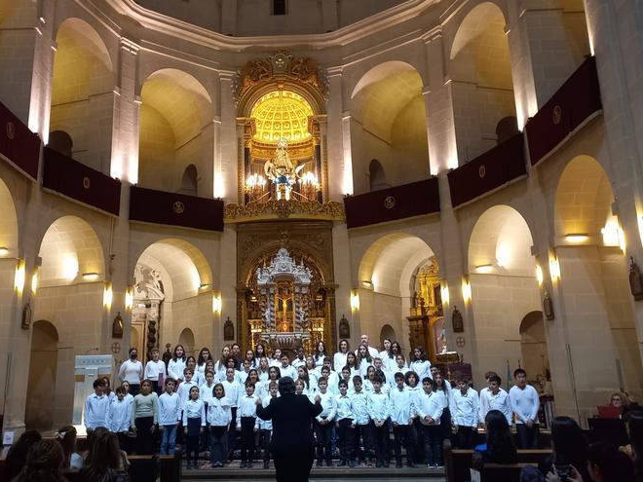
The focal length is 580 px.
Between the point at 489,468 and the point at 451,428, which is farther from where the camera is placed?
the point at 451,428

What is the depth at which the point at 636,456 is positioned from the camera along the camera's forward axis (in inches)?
174

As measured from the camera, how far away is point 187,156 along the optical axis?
23473 millimetres

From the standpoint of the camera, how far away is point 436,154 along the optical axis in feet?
64.2

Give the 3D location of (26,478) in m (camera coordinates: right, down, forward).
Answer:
(-1.74, 1.41, 3.30)

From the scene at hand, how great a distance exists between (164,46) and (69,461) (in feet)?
59.4

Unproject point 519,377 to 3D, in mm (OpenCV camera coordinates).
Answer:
(3353, 2316, 10027)

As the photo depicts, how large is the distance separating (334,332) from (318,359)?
5.17 meters

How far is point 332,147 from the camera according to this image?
70.4ft

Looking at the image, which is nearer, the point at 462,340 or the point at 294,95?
the point at 462,340

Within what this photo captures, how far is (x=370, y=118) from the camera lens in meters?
23.3

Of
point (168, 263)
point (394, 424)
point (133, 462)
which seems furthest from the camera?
point (168, 263)

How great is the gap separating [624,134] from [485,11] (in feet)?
29.2

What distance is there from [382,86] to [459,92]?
13.4 ft

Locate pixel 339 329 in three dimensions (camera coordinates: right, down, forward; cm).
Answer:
(60, 303, 1975)

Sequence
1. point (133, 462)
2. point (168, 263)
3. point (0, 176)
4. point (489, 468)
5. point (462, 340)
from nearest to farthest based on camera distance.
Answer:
point (489, 468) < point (133, 462) < point (0, 176) < point (462, 340) < point (168, 263)

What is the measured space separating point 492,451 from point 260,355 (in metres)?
9.59

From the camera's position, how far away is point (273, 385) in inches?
431

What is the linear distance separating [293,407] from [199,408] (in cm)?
462

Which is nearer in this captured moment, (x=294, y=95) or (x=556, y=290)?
(x=556, y=290)

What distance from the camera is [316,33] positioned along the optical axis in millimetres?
22877

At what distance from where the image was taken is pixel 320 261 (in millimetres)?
20398

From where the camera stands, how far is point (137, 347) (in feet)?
70.2
